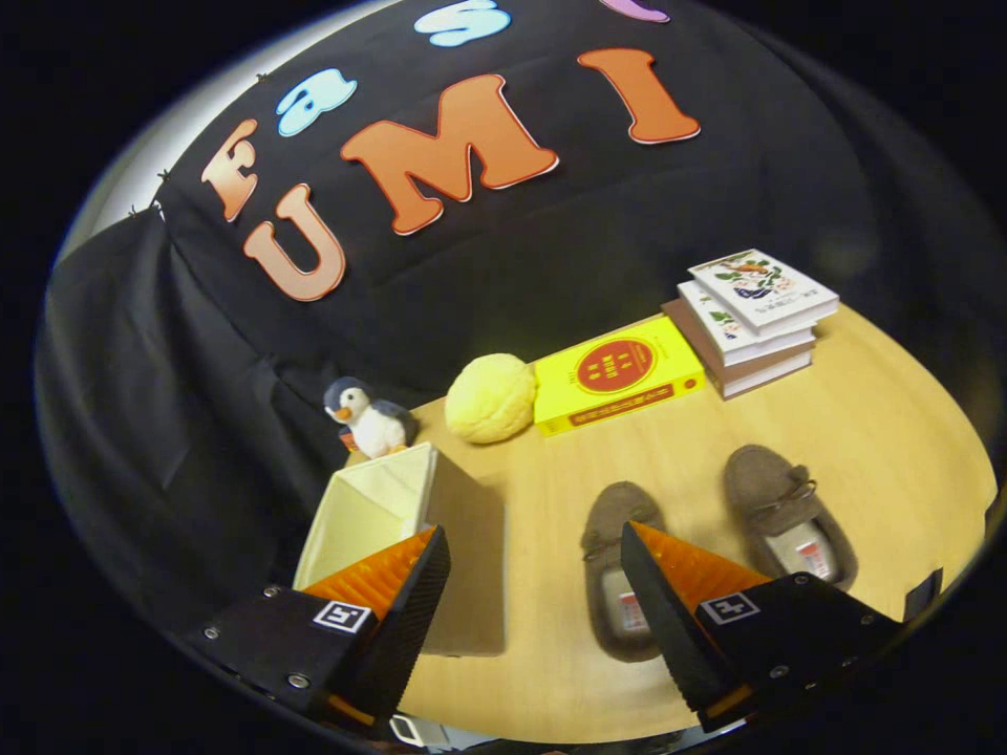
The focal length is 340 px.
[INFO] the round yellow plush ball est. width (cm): 13.4
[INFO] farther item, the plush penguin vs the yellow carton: plush penguin
